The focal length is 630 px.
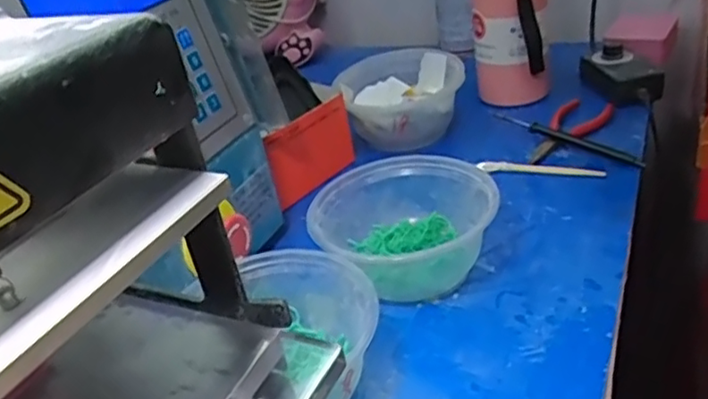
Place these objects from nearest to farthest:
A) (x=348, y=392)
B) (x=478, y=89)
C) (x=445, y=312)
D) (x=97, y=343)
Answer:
(x=97, y=343), (x=348, y=392), (x=445, y=312), (x=478, y=89)

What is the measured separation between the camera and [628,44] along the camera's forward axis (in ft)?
2.327

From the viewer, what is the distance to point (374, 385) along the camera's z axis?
1.285 feet

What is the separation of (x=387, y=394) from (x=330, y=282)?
8.0 centimetres

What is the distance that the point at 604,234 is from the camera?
48.8 cm

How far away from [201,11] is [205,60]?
0.034m

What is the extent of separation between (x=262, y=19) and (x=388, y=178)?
19.02 inches

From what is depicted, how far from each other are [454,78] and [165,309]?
479 mm

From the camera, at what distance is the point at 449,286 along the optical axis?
1.469 ft

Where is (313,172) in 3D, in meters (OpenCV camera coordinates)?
(-0.038, -0.026, 0.590)

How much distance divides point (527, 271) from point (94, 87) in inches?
14.36

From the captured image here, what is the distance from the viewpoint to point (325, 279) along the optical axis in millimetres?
416

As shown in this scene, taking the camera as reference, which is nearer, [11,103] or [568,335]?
[11,103]

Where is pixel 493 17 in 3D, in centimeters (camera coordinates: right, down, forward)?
(14.1, -18.4, 63.5)

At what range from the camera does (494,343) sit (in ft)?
1.315

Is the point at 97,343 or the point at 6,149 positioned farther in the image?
the point at 97,343

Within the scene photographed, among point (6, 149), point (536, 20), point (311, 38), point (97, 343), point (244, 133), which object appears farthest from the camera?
point (311, 38)

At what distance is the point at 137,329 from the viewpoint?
9.36 inches

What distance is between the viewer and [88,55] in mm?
151

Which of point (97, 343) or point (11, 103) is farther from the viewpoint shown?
point (97, 343)

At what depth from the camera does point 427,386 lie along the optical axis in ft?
1.258

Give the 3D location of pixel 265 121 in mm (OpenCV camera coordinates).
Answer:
(-72, -64, 517)

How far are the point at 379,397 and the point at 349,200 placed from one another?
0.168 metres
